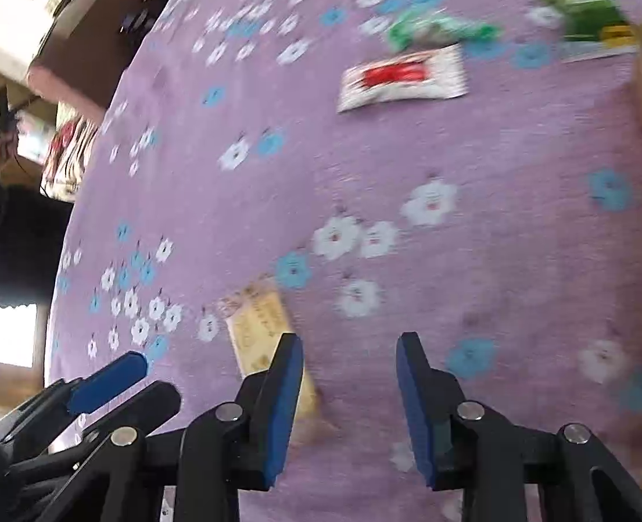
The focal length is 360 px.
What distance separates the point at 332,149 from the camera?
201mm

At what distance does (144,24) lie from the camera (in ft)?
3.435

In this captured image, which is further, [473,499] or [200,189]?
[200,189]

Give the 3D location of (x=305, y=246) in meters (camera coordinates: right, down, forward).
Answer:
(-0.009, -0.008, 0.195)

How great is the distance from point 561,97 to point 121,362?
0.944ft

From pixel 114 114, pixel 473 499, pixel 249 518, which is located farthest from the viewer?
pixel 114 114

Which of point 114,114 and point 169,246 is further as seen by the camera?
point 114,114

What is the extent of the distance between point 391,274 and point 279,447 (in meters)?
0.106

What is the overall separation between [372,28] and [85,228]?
38.1cm

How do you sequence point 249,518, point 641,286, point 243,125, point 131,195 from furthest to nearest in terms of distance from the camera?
point 131,195
point 243,125
point 249,518
point 641,286

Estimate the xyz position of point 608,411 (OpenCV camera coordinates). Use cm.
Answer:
(11.3, 6.3, 10.0)

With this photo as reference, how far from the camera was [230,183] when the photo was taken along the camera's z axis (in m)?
0.241

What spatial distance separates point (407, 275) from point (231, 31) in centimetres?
31.7

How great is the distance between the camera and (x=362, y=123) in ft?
0.640

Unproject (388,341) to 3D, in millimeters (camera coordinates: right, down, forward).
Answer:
(31, 37, 158)

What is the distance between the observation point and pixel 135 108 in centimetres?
37.7

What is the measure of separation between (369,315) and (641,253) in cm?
13.0

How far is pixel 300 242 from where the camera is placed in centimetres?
19.7

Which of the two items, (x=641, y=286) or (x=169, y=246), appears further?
(x=169, y=246)

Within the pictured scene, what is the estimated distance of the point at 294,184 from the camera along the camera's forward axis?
210mm

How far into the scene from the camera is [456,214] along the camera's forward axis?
155mm

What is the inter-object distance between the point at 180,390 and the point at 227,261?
0.095 meters

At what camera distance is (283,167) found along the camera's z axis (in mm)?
219
